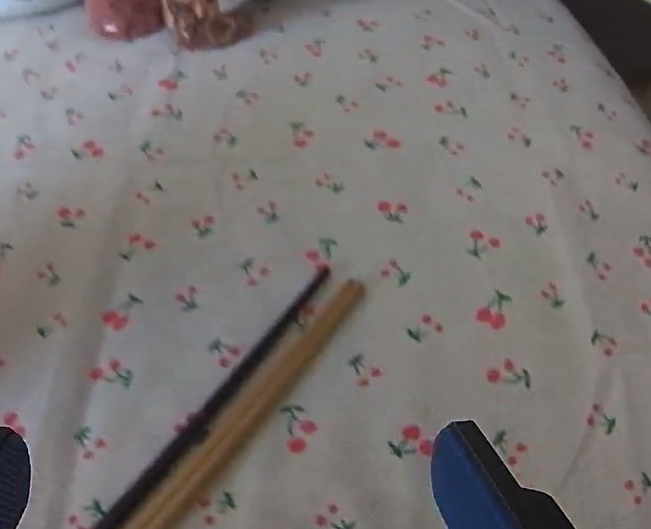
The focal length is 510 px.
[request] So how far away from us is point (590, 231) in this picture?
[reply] Roughly 26.8 centimetres from the viewpoint.
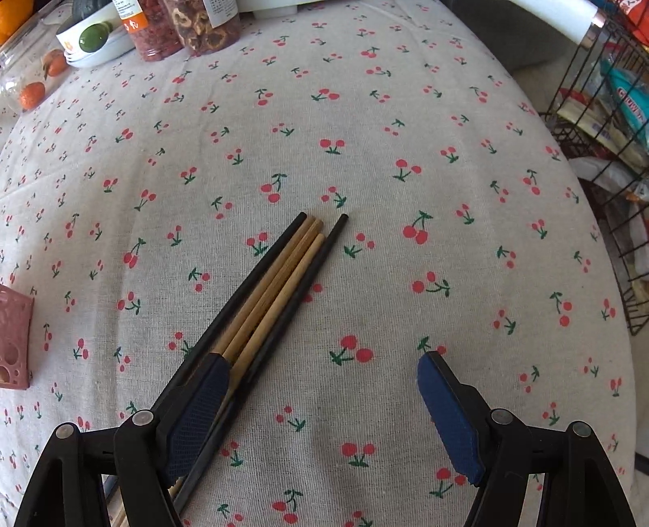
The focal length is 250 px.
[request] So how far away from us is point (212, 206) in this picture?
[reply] Roughly 14.9 centimetres from the viewpoint.
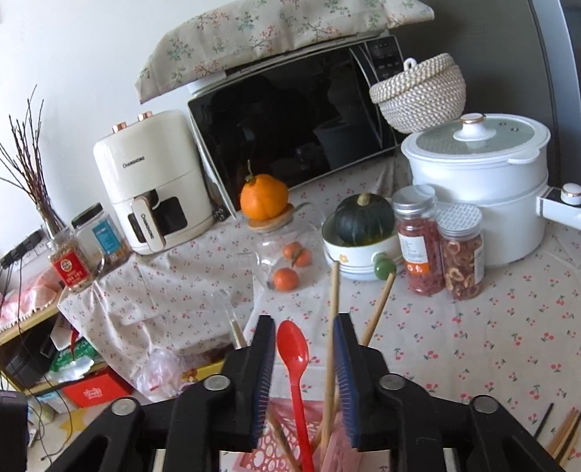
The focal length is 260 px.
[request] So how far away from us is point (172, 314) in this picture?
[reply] Roughly 68.3 centimetres from the viewpoint.
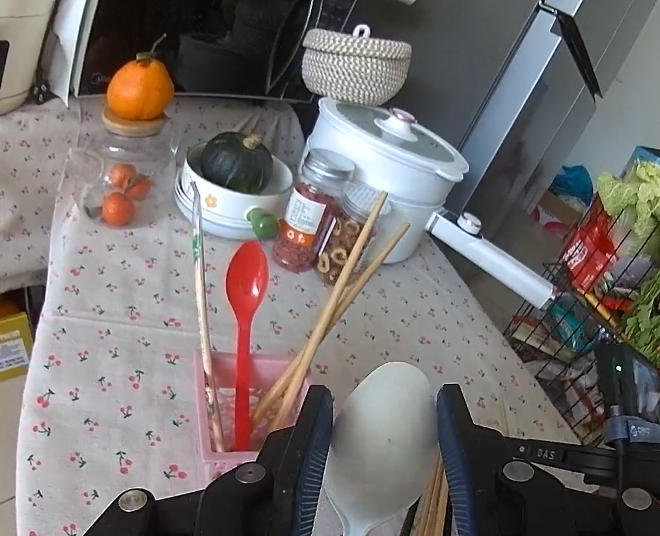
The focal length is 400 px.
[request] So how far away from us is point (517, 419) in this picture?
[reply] Roughly 42.5 centimetres from the viewpoint.
